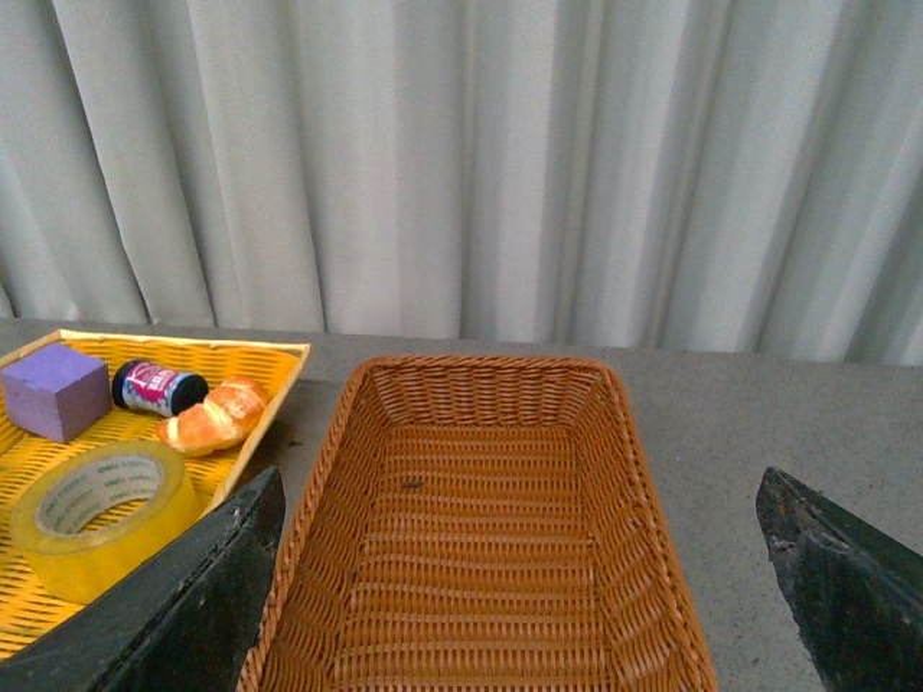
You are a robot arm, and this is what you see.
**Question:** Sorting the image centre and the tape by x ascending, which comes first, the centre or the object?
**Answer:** the object

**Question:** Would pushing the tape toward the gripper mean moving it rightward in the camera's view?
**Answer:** yes

